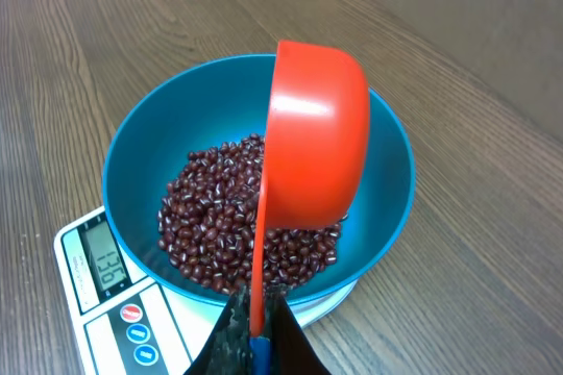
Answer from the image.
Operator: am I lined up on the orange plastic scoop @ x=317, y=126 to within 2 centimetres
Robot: nope
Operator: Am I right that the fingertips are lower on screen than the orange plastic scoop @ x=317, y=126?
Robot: yep
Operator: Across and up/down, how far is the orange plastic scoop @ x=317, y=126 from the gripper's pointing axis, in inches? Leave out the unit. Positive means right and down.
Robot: 0.6, -1.8
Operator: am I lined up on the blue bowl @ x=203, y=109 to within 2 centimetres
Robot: nope
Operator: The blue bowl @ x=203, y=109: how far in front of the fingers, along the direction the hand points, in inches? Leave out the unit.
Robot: 6.8
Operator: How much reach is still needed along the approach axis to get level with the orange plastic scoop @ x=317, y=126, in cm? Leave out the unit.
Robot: 2.6
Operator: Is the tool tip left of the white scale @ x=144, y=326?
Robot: nope
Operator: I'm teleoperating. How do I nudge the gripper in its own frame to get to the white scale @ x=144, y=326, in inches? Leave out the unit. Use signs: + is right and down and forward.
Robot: -3.1, 3.9, 3.4
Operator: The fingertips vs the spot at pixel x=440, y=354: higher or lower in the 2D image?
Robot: higher
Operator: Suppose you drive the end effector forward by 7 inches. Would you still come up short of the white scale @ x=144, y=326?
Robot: nope
